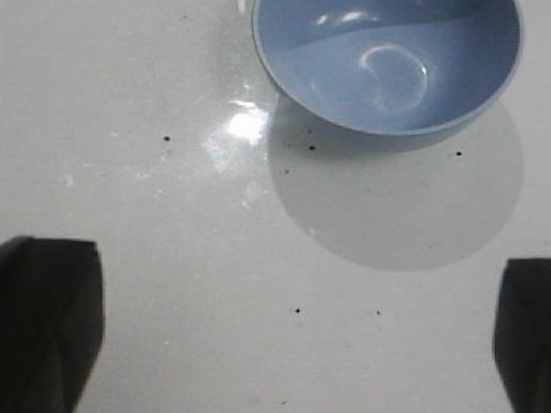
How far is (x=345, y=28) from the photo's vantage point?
410 millimetres

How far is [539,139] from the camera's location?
1.261 feet

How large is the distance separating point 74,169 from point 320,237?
133 mm

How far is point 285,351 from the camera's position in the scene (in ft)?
1.124

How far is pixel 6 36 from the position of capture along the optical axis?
0.424 m

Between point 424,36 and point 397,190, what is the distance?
96 mm

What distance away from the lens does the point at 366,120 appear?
387mm

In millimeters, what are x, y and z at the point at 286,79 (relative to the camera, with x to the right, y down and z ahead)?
(6, -68, 384)

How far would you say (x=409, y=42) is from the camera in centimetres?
40.6

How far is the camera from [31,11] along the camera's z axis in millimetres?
431

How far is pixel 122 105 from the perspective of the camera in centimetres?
40.1

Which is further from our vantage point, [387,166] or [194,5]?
[194,5]

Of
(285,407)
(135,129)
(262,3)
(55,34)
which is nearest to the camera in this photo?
(285,407)

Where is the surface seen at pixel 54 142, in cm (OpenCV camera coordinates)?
(-11.8, -3.4, 39.3)

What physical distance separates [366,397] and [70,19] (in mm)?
270

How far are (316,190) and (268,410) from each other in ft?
0.359

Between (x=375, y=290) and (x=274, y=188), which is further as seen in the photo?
(x=274, y=188)

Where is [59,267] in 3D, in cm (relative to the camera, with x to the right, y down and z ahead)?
(-2.9, 0.8, 10.3)

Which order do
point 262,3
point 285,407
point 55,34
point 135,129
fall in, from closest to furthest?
point 285,407
point 262,3
point 135,129
point 55,34

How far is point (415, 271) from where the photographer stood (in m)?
0.356

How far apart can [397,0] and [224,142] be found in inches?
5.11

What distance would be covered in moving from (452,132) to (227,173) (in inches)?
4.67

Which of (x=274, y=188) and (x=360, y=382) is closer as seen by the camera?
(x=360, y=382)
